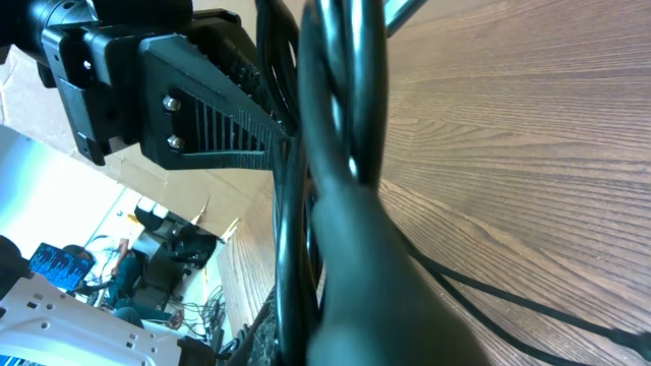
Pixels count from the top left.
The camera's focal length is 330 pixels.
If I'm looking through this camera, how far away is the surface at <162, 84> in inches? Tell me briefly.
5.6 inches from the camera.

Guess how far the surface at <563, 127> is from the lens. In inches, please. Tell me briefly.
The surface at <563, 127> sits about 14.3 inches away.

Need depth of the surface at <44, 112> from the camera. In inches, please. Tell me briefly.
Depth: 29.4 inches.

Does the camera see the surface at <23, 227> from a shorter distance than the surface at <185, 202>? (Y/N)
N

